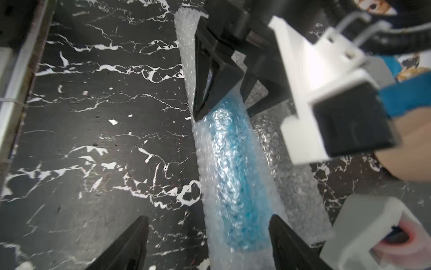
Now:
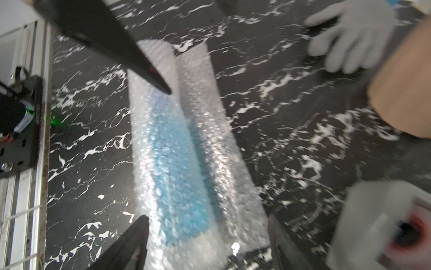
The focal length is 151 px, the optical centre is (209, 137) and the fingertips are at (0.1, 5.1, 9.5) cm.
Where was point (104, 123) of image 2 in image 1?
[133, 44]
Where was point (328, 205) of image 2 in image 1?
[330, 204]
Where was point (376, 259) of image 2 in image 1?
[369, 249]
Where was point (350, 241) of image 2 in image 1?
[346, 233]
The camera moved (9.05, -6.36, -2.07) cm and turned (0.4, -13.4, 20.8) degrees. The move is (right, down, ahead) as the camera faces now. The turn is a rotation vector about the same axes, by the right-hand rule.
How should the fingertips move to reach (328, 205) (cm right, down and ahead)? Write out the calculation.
Same point in image 1: (330, 204)
Lens distortion: small
With the camera's turn undone = (330, 204) rotated by (-0.4, 13.4, -20.8) degrees = (427, 156)
Shift in x = 427 − 328 = 99 px
Pixels from centre = 427 − 209 = 218 px
Depth = (focal length × move right − pixels from centre × move ahead) ÷ shift = (151 × 9.05 − 218 × (-2.07)) ÷ 99 = (1366.55 − (-451.26)) ÷ 99 = 1817.81 ÷ 99 = 18.4 cm
Right of the camera ≈ 14.6 cm
Down from the camera ≈ 7.7 cm
Offset = (right, down, depth) − fingertips = (14.6, 7.7, 18.4) − (0.1, 5.1, 9.5) = (14.5, 2.6, 8.9) cm
If I closed now, would that point be between the fingertips? no
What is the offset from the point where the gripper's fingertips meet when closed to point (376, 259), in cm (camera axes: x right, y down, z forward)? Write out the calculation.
Same point in image 1: (369, 249)
Lens distortion: small
With the camera's turn undone = (369, 249) rotated by (-0.4, 13.4, -20.8) degrees = (523, 199)
Shift in x = 523 − 376 = 147 px
Pixels from centre = 523 − 209 = 314 px
Depth = (focal length × move right − pixels from centre × move ahead) ÷ shift = (151 × 9.05 − 314 × (-2.07)) ÷ 147 = (1366.55 − (-649.98)) ÷ 147 = 2016.53 ÷ 147 = 13.7 cm
Right of the camera ≈ 15.2 cm
Down from the camera ≈ 10.3 cm
Offset = (right, down, depth) − fingertips = (15.2, 10.3, 13.7) − (0.1, 5.1, 9.5) = (15.1, 5.2, 4.2) cm
If I closed now, would that point be between the fingertips? no
